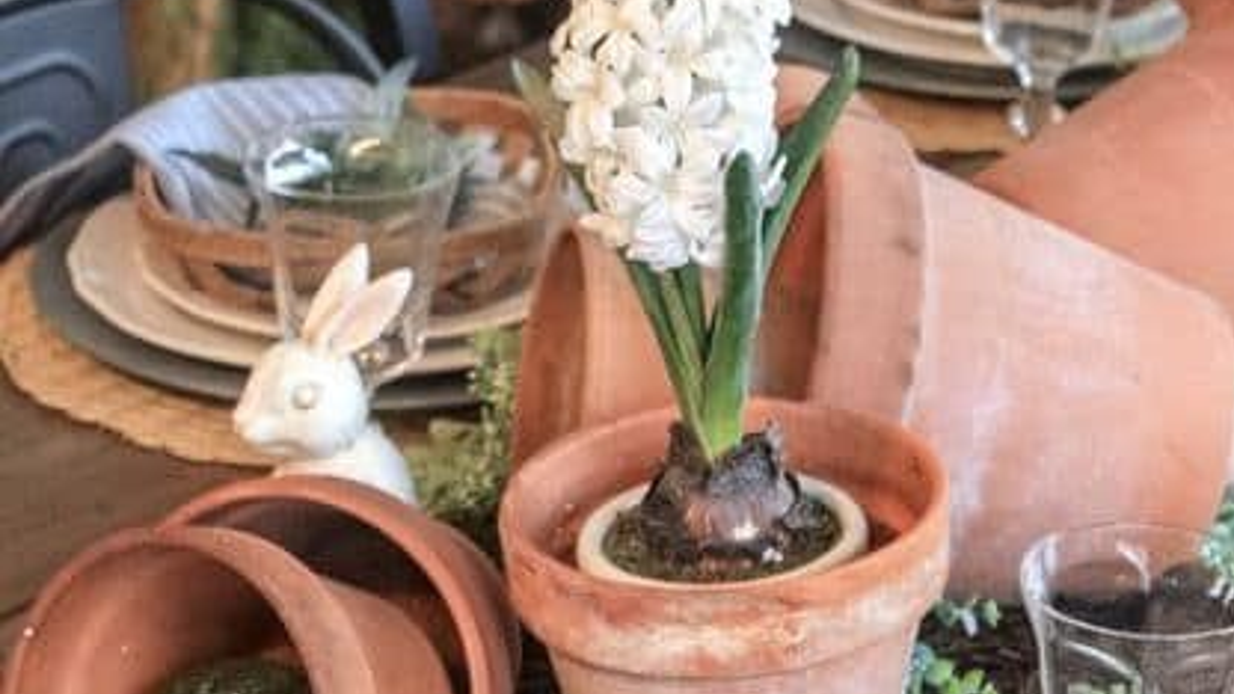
Prompt: The gray charger plate at 182,366 and the terracotta pot at 935,351: distance? [centimeters] Round it. Say it as you would aloud.
Response: fifty-one centimetres

Prompt: How far does the camera sit from the gray charger plate at 182,366? [centimeters] Round it. Say it as you would aloud.
Response: two hundred fifty-seven centimetres

Prompt: In the real world, how long is the terracotta pot at 935,351? [centimeters] Round it. Say it as you would aloud.
Response: thirty centimetres

